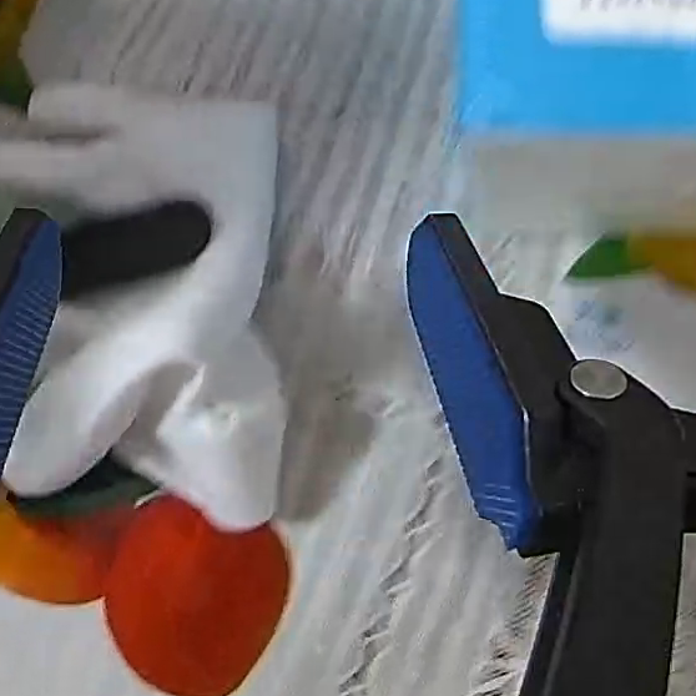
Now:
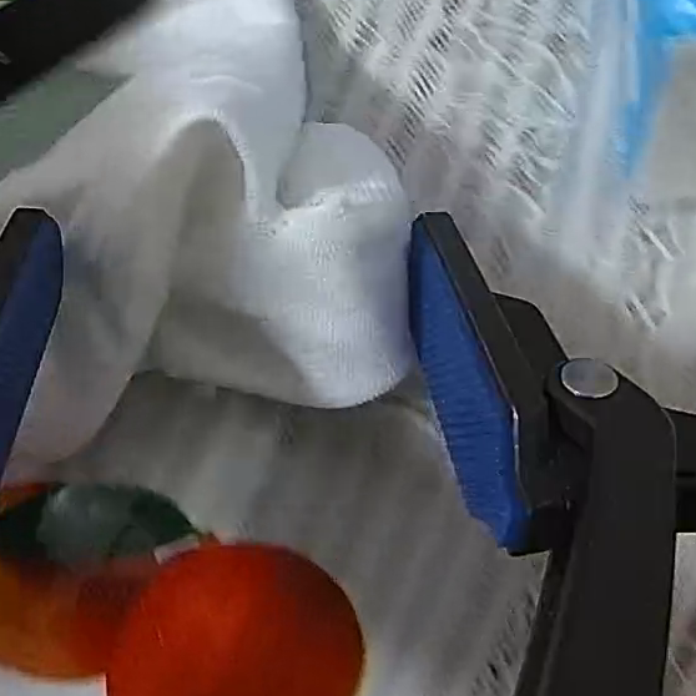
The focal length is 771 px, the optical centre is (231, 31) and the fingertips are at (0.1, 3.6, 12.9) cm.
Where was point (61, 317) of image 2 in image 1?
[58, 325]
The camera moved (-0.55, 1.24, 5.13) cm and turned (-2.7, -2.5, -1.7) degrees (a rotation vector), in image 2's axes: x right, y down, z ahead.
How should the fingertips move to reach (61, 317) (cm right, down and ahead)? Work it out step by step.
Match in image 1: (58, 325)
Lens distortion: too large to triangulate
Estimated depth ≈ 11.9 cm
Right of the camera ≈ -2.8 cm
Down from the camera ≈ 4.7 cm
From the fingertips = (right, down, depth) - fingertips = (-2.8, 4.7, 11.9) - (0.1, 3.6, 12.9) = (-2.9, 1.1, -1.0) cm
If I closed now, would that point be between the fingertips? maybe
